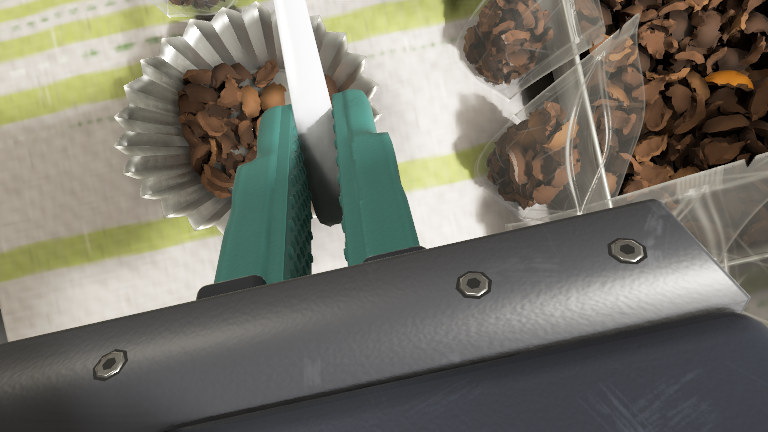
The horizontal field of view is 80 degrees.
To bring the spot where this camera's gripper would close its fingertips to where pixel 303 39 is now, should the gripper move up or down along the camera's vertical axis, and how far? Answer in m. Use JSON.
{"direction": "up", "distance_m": 0.024}

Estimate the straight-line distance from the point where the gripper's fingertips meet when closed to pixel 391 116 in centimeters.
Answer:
17.8

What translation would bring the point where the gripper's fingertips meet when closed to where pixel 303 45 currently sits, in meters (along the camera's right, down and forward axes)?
(-0.004, -0.022, -0.011)

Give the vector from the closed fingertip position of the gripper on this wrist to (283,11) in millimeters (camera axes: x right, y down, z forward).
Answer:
(-10, -32, -10)

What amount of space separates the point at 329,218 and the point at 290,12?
63mm

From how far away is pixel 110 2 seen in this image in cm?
32.5

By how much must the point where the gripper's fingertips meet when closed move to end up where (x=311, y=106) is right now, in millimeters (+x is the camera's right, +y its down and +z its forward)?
(-1, -3, -13)

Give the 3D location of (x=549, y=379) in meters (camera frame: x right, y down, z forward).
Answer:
(0.018, 0.018, 0.049)

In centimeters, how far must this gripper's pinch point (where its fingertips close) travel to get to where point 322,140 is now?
1.5

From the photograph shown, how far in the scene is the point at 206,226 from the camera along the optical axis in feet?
0.94

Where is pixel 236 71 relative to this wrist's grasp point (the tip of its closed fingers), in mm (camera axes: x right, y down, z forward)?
(-78, -67, 159)

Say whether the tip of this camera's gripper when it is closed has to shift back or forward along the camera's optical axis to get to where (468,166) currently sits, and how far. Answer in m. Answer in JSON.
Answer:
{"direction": "forward", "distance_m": 0.171}

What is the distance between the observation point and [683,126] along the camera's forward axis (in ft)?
0.91

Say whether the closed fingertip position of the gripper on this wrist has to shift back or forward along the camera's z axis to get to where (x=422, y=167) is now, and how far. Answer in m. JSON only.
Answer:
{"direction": "forward", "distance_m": 0.172}

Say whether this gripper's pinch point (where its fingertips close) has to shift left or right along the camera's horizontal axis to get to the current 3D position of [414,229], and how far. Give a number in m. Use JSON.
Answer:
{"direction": "right", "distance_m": 0.026}

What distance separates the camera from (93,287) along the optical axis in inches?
12.88

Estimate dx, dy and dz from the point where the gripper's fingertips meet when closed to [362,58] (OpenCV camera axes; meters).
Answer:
(0.007, -0.067, 0.134)

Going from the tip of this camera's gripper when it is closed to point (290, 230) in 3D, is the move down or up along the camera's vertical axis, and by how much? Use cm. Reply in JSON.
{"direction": "down", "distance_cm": 3.2}
